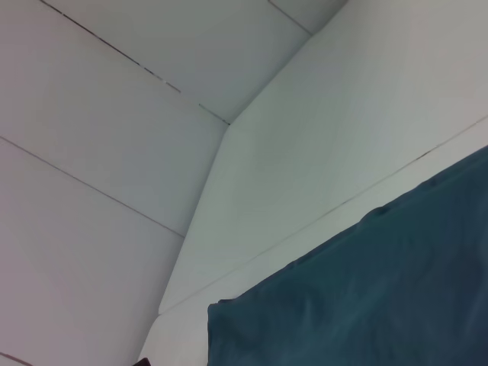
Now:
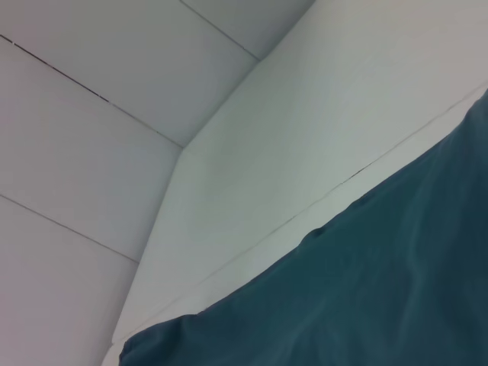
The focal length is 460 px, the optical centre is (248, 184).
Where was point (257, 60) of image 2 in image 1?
[309, 34]
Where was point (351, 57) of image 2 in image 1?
[416, 29]
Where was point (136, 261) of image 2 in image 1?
[182, 236]
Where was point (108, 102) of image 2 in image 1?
[156, 77]
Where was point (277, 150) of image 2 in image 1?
[331, 127]
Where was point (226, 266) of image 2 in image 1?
[276, 244]
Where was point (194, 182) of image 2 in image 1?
[240, 159]
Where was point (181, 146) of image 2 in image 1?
[227, 123]
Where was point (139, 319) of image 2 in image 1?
[186, 292]
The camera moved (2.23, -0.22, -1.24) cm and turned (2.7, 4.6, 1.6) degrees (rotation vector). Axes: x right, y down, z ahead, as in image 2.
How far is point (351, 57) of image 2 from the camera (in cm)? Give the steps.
In image 1: (416, 29)
Lens distortion: small
Without the rotation = (416, 29) rotated by (-2.7, -4.6, -1.6) degrees = (369, 52)
Parallax in x = 369 - 351 = 18 px
Pixels from centre = 369 - 248 = 121 px
Depth = (focal length * move right - pixels from centre * move ahead) / parallax = (460 * 2.23 - 121 * (-1.24)) / 18 = (1025.8 - (-150.04)) / 18 = 1175.84 / 18 = 65.3 cm
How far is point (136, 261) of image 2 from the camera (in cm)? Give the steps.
In image 1: (182, 236)
Lens distortion: small
Without the rotation = (182, 236) rotated by (-2.7, -4.6, -1.6) degrees = (145, 261)
Parallax in x = 145 - 136 = 9 px, too small to triangulate
Depth by eye: about 110.4 cm
